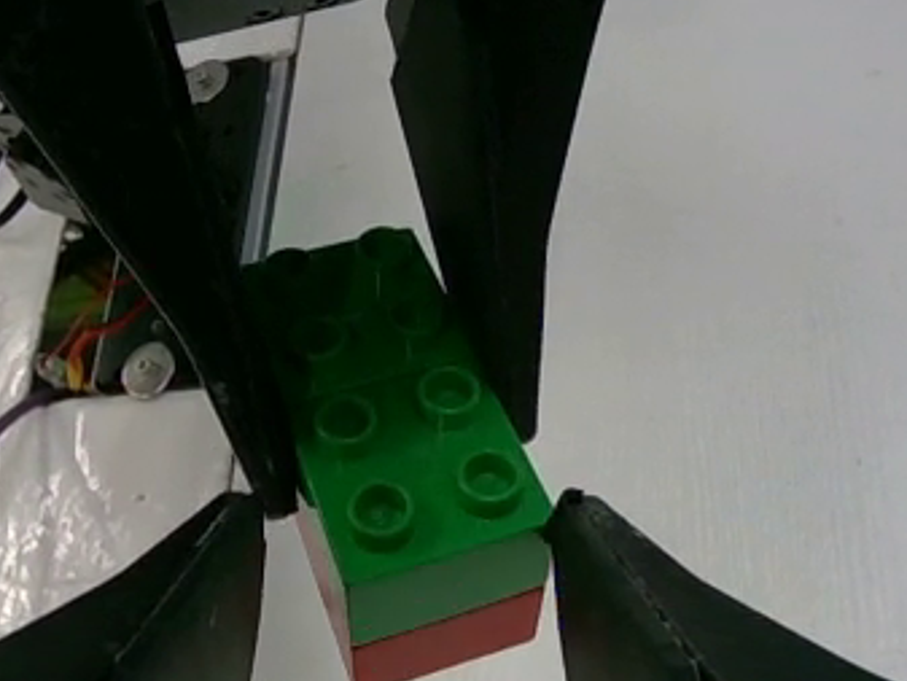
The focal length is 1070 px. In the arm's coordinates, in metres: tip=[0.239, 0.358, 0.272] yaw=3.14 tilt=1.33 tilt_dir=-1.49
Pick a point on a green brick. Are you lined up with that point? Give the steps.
Green brick: at (429, 499)
Where the gripper would land if it went straight down: (405, 515)
Gap right in the image ≈ 0.004 m
Gap up in the image ≈ 0.002 m
Image right, in the arm's axes = (cos(yaw), sin(yaw)) = (cos(3.14), sin(3.14)) = (-1.000, 0.002)
Image up, in the arm's axes = (-sin(yaw), cos(yaw)) = (-0.002, -1.000)
Move = gap right × image right + gap up × image up = 0.004 × (-1.000, 0.002) + 0.002 × (-0.002, -1.000) = (-0.004, -0.002) m
Target = tip + move = (0.239, 0.358) + (-0.004, -0.002) = (0.235, 0.356) m
Distance to move = √((-0.004)² + (-0.002)²) = 0.004 m
Lined up (within 0.02 m)? 0.004 < 0.02, so yes
